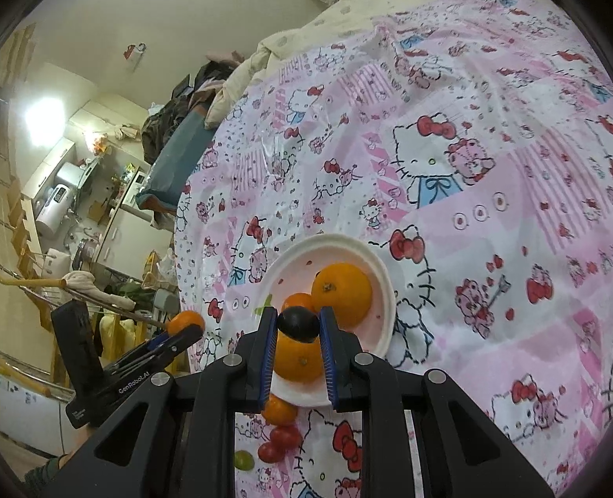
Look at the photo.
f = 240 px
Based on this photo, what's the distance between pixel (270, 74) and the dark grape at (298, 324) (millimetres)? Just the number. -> 774
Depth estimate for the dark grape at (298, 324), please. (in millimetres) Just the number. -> 117
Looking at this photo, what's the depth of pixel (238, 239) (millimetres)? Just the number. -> 453
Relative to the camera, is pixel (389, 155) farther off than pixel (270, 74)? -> No.
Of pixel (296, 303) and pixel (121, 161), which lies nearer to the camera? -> pixel (296, 303)
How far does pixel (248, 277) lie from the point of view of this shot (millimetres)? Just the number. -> 376
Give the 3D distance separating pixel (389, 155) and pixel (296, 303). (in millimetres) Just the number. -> 218
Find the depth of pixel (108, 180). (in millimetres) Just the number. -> 2305
